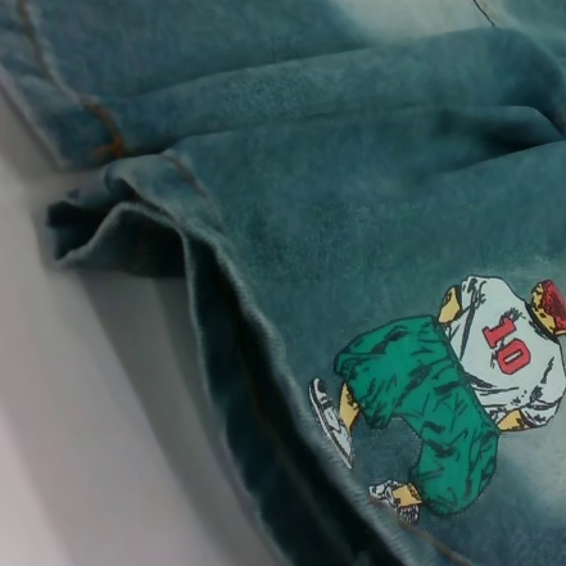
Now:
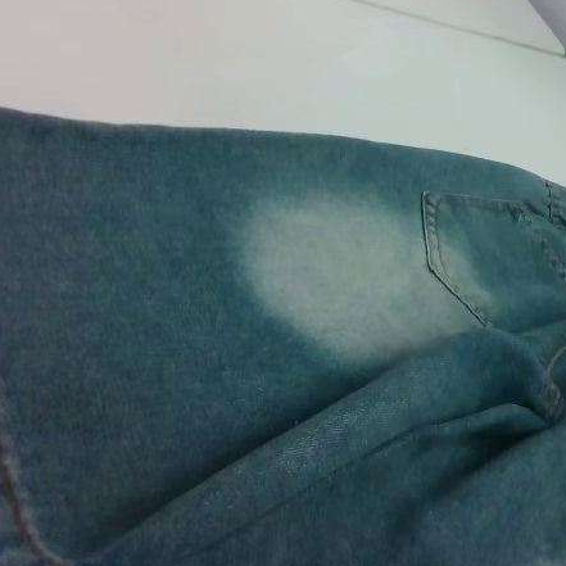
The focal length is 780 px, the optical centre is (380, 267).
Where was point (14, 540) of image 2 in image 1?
[37, 74]
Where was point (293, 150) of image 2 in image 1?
out of view
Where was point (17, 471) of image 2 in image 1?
[38, 19]
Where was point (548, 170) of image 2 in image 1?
out of view
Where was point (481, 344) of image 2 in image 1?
[511, 43]
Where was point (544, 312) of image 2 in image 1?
out of view
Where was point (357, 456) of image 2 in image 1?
[381, 101]
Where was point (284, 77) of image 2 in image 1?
out of view
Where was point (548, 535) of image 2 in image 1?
[552, 236]
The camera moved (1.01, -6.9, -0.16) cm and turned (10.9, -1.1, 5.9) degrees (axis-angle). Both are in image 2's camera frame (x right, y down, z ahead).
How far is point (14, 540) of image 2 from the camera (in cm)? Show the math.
In image 1: (37, 74)
Lens distortion: small
Without the rotation = (37, 74) rotated by (-10.9, 1.1, -5.9) degrees = (53, 261)
Parallax in y = 261 - 540 = -279 px
Pixels from centre = 261 - 267 = -6 px
Depth = (focal length * move down - pixels from centre * move ahead) / parallax = (780 * (-6.9) - (-6) * (-0.16)) / (-279) = (-5382 - 0.96) / (-279) = -5382.96 / (-279) = 19.3 cm
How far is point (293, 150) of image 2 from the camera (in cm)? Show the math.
In image 1: out of view, so can't triangulate
Depth: about 38.7 cm
